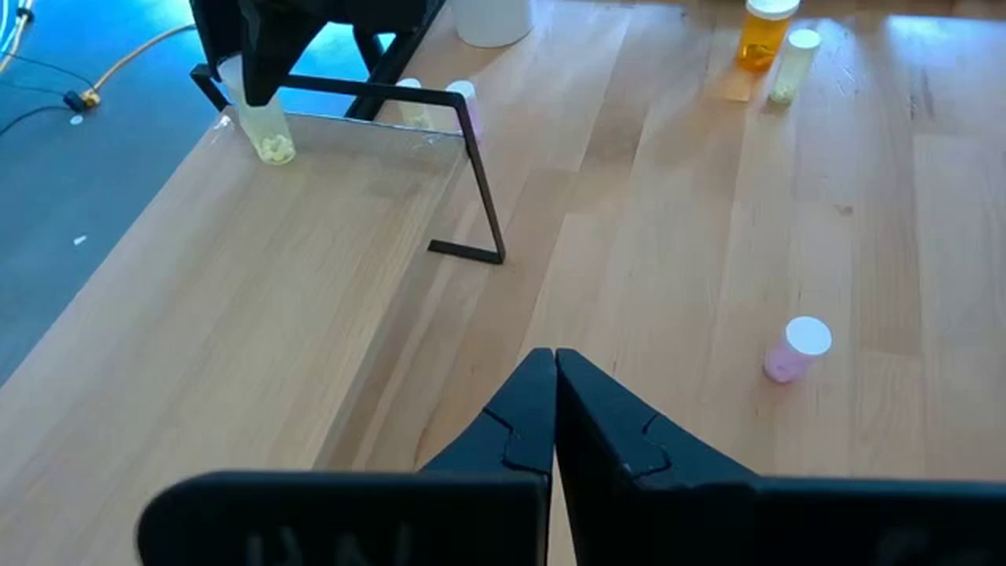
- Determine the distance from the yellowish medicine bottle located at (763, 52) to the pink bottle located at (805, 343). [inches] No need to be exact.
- 14 inches
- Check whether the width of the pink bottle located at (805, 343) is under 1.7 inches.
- yes
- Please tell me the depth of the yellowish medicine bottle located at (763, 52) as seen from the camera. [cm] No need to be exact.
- 51 centimeters
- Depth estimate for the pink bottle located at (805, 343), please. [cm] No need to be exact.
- 31 centimeters
